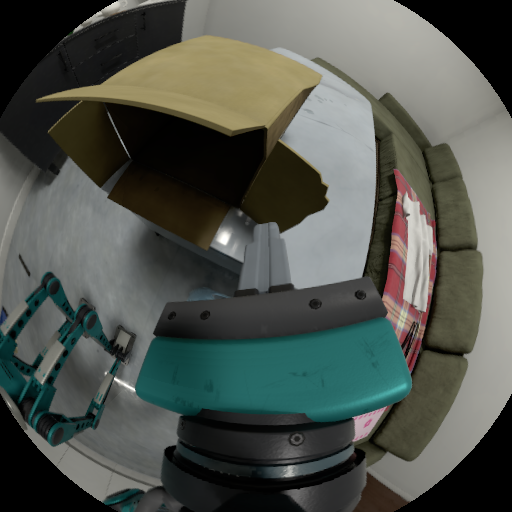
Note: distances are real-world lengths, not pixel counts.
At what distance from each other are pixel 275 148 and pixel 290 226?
0.435 feet

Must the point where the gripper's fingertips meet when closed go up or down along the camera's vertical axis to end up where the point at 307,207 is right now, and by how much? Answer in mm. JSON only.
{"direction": "up", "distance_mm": 42}

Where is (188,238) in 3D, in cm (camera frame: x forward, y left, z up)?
(29.0, 11.8, 3.1)

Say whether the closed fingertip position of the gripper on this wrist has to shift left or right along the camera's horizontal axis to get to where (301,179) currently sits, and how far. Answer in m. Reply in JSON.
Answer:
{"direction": "right", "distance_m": 0.036}

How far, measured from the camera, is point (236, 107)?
0.414ft

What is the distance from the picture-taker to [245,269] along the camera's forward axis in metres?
0.100

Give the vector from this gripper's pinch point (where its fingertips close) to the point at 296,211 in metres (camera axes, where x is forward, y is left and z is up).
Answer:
(0.068, -0.042, 0.042)

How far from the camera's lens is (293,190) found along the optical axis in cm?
18.8

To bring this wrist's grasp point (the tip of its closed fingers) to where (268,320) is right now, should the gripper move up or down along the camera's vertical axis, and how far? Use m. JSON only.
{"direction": "down", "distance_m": 0.039}

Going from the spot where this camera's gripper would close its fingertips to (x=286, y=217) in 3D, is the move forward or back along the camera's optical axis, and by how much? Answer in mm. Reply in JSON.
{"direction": "forward", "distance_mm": 95}

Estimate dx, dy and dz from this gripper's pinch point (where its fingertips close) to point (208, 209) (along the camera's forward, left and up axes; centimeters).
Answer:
(15.3, 9.8, 6.9)

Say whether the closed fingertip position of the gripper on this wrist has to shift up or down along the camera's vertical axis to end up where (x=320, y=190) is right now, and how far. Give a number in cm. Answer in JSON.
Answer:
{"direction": "up", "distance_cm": 5.1}

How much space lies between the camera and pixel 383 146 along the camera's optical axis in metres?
0.953

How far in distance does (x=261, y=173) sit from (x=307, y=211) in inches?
2.87

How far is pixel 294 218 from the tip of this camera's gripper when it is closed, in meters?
0.101

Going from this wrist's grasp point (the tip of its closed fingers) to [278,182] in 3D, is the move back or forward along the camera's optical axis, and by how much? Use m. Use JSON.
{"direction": "forward", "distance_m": 0.039}

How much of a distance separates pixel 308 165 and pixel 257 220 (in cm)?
17.6

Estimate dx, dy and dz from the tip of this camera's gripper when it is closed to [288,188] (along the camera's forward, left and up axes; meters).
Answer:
(0.038, -0.027, 0.062)

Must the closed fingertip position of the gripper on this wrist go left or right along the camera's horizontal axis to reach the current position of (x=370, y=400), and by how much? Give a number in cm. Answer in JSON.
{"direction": "right", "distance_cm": 1.9}

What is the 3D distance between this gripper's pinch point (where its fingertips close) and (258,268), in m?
0.060
